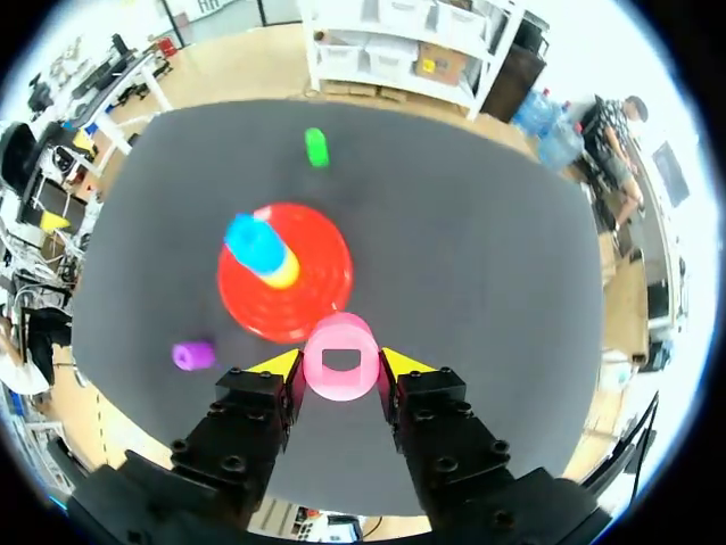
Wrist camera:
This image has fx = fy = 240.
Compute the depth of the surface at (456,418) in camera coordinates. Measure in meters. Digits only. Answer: 0.074
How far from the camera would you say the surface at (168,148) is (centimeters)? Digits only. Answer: 33.2
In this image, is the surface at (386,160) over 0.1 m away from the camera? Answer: yes
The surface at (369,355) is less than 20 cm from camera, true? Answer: yes
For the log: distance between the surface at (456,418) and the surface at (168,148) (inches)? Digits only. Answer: 23.7
